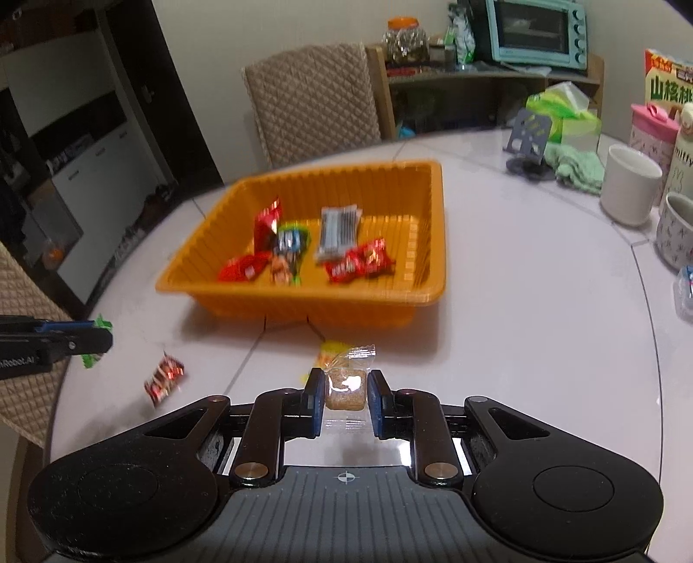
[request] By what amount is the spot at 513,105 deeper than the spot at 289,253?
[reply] approximately 62.6 cm
